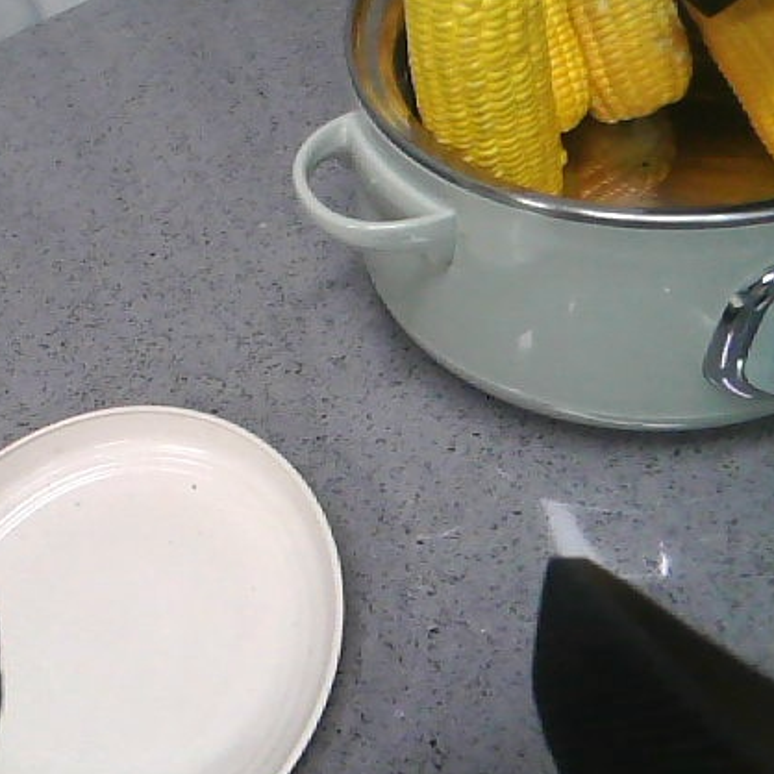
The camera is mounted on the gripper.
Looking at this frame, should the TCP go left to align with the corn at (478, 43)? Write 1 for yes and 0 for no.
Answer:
0
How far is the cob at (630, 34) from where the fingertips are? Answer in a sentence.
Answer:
The gap from the gripper tips to the cob at (630, 34) is around 34.3 centimetres.
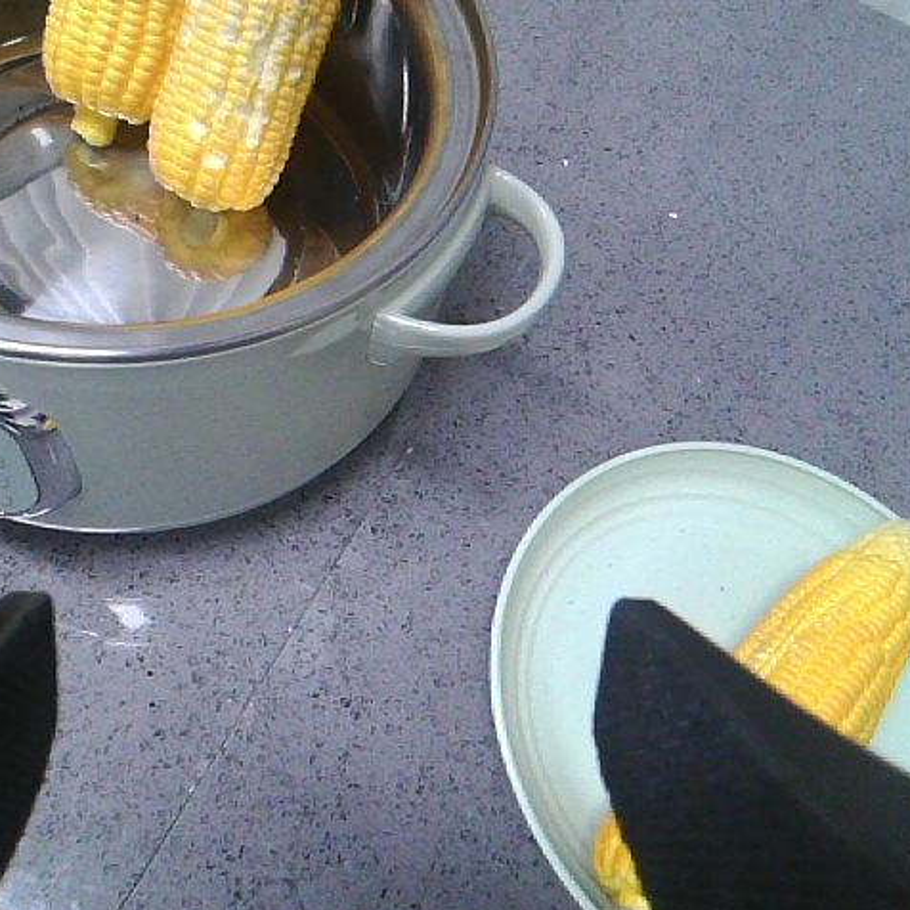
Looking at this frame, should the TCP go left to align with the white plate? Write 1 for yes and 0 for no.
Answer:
0
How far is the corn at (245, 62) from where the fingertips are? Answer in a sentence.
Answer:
The gap from the gripper tips to the corn at (245, 62) is around 24.2 centimetres.
